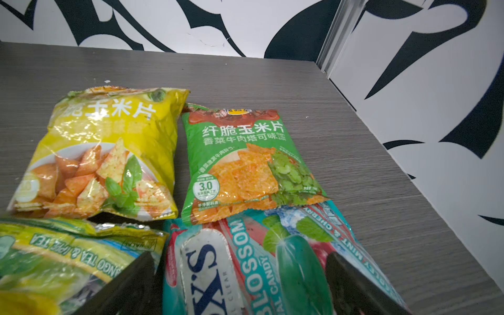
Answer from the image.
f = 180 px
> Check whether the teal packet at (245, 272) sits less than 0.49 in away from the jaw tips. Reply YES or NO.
NO
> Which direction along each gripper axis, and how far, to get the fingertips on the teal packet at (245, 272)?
right: 0.1 in, down: 0.9 in and forward: 0.3 in
